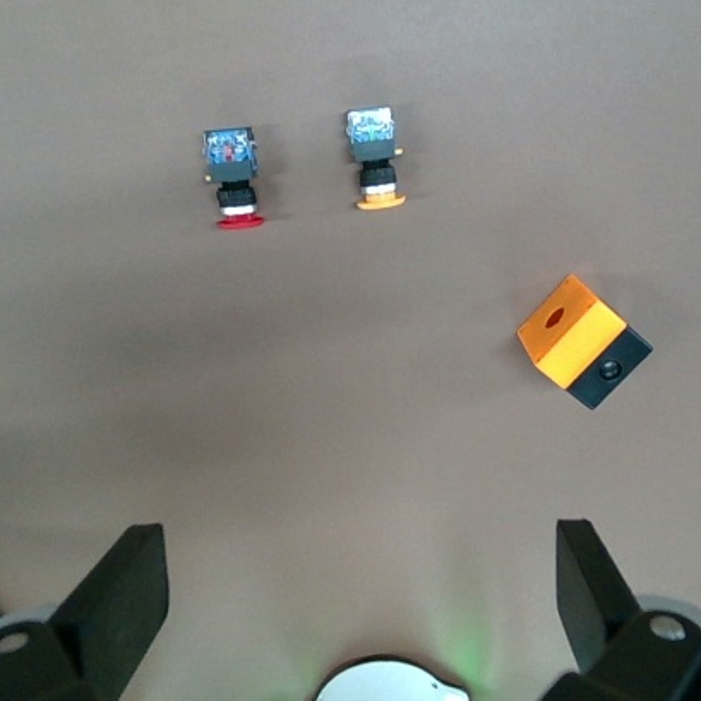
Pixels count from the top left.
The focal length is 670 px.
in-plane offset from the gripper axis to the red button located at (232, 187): Left by 0.121 m, then up by 0.100 m
